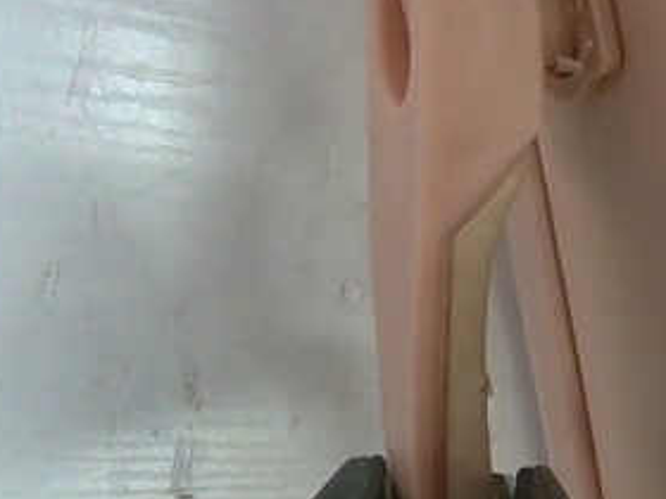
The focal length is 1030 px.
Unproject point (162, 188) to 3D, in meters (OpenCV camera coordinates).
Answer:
(-0.027, -0.009, 0.178)

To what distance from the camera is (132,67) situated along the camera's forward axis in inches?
6.81

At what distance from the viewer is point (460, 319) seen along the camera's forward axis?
0.11 metres

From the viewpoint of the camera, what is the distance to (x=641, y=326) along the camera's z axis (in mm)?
119

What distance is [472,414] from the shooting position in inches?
4.50

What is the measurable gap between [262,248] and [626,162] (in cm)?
8.3

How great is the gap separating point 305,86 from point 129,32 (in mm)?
29

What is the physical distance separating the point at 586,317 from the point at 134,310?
81 mm

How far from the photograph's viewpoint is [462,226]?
0.11 m

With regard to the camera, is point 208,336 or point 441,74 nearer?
point 441,74

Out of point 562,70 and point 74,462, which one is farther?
point 74,462

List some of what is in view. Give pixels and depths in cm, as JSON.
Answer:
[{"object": "thin pink handle", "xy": [417, 212], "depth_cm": 11.1}]

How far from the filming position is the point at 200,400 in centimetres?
18.5

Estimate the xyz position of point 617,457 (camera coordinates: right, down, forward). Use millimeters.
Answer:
(38, 28, 131)

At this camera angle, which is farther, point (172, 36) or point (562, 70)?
point (172, 36)

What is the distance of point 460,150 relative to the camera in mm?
109

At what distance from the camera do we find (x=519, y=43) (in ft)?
0.35

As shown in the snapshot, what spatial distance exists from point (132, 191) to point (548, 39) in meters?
0.09
